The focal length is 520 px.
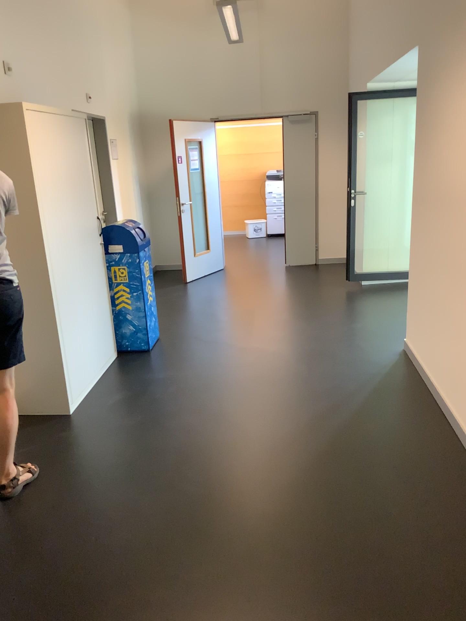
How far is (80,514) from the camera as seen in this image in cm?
238

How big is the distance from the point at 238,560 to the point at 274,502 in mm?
384

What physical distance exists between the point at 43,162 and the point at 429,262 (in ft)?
8.15

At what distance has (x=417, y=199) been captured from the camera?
3.36m

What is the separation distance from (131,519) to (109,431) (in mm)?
842

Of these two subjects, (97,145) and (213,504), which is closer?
(213,504)

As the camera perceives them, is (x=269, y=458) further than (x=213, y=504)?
Yes

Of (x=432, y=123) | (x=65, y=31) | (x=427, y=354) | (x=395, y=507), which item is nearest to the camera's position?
(x=395, y=507)

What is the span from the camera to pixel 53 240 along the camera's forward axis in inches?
124

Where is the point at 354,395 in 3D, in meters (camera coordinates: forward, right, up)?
(3.34, 0.78, -0.56)

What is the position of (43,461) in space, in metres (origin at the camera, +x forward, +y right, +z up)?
(2.81, -1.04, -0.83)

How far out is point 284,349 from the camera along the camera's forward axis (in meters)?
4.20

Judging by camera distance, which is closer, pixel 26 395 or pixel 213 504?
pixel 213 504

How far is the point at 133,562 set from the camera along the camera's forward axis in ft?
6.80

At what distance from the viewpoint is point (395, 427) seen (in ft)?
9.62

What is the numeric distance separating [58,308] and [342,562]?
7.02 feet

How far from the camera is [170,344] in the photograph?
4484mm

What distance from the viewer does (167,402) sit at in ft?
11.2

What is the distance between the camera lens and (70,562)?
2.09m

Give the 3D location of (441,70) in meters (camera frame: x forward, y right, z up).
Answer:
(2.93, 1.18, 1.35)

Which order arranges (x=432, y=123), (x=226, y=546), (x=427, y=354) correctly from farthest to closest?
(x=427, y=354)
(x=432, y=123)
(x=226, y=546)

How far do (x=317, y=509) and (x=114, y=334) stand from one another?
2.48 meters

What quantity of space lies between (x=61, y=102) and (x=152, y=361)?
7.78ft
